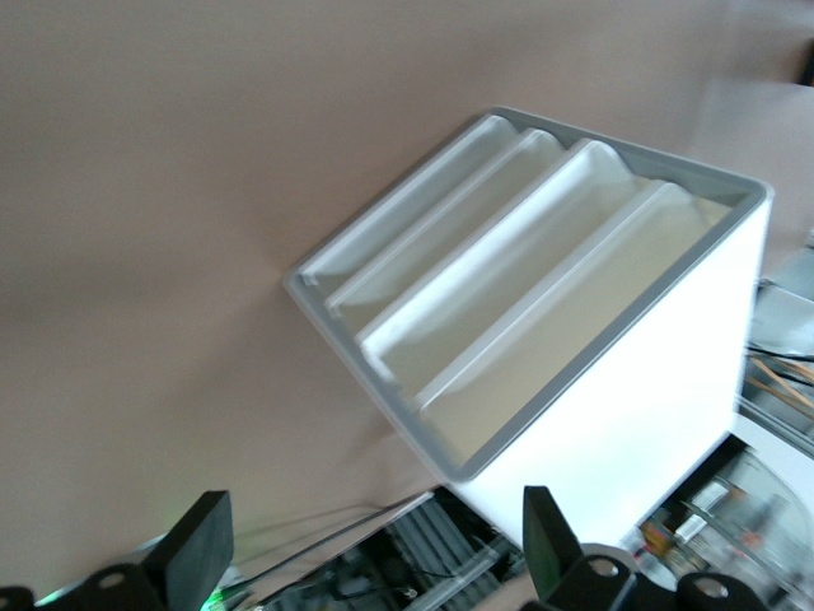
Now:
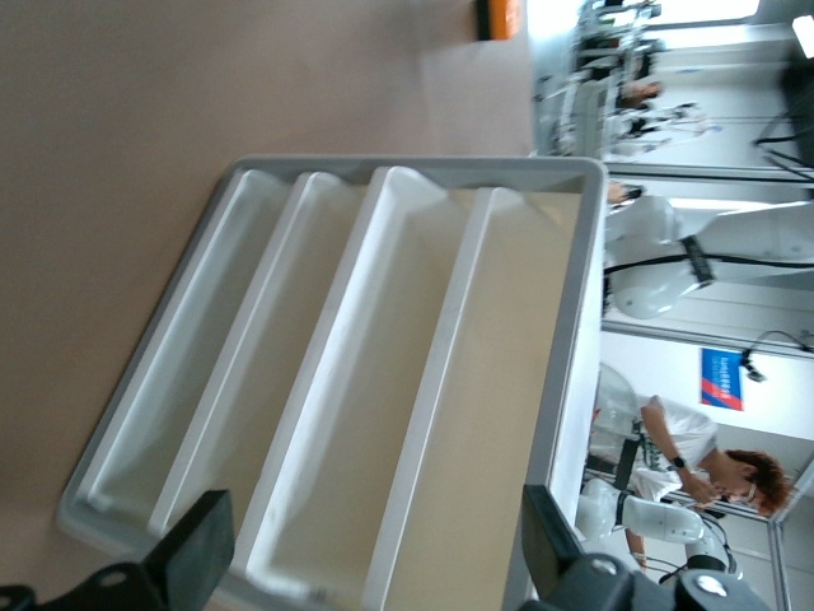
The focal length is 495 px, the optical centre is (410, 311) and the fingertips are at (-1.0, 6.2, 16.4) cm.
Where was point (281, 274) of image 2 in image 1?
[476, 187]
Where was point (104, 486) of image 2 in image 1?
[316, 275]
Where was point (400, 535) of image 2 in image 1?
[453, 378]
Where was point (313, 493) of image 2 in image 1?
[427, 336]
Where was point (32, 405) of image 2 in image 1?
[301, 203]
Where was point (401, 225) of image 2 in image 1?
[583, 189]
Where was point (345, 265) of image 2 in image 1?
[521, 194]
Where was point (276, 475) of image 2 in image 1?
[404, 303]
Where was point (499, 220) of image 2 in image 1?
[663, 211]
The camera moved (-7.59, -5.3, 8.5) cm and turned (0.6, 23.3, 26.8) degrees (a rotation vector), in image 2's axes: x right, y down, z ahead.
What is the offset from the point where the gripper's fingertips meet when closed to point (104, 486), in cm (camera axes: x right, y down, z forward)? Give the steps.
Same point in image 1: (316, 275)
Lens distortion: small
Corrected for the turn = (316, 275) rotated by (-0.6, -23.3, -26.8) degrees = (77, 381)
Disparity in y = 381 - 486 = -105 px
Pixels from centre = 381 - 311 = 70 px
Depth = (focal length · move down - pixels from centre · move ahead) / disparity = (495 · (-5.3) - 70 · 8.5) / (-105) = (-2623.5 - 595) / (-105) = -3218.5 / (-105) = 30.7 cm
Right of the camera ≈ -19.2 cm
Down from the camera ≈ 11.1 cm
From the fingertips = (right, down, depth) - fingertips = (-19.2, 11.1, 30.7) - (-1.0, 6.2, 16.4) = (-18.2, 4.9, 14.3) cm
Between the fingers? no
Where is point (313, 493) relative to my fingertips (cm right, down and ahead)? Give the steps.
Same point in image 1: (427, 336)
Lens distortion: small
Corrected for the turn = (427, 336) rotated by (-0.6, -23.3, -26.8) degrees = (236, 381)
Disparity in y = 381 - 493 = -112 px
Pixels from centre = 381 - 311 = 70 px
Depth = (focal length · move down - pixels from centre · move ahead) / disparity = (495 · (-5.3) - 70 · 8.5) / (-112) = (-2623.5 - 595) / (-112) = -3218.5 / (-112) = 28.7 cm
Right of the camera = (x - centre x) · depth / focal length = (313 - 410) · 28.7 / 495 = -5.6 cm
Down from the camera = (y - centre y) · depth / focal length = (493 - 311) · 28.7 / 495 = 10.6 cm
From the fingertips = (right, down, depth) - fingertips = (-5.6, 10.6, 28.7) - (-1.0, 6.2, 16.4) = (-4.6, 4.4, 12.3) cm
Between the fingers? no
